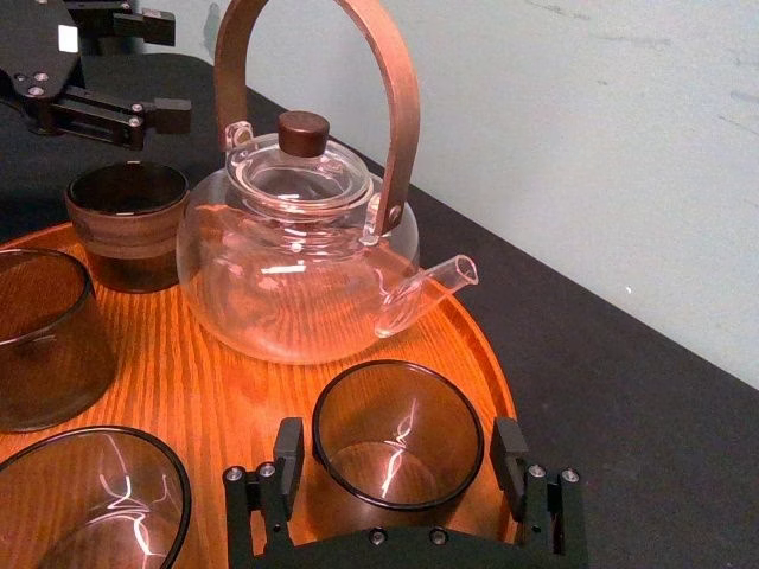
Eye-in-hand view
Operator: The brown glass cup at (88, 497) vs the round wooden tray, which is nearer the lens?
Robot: The brown glass cup
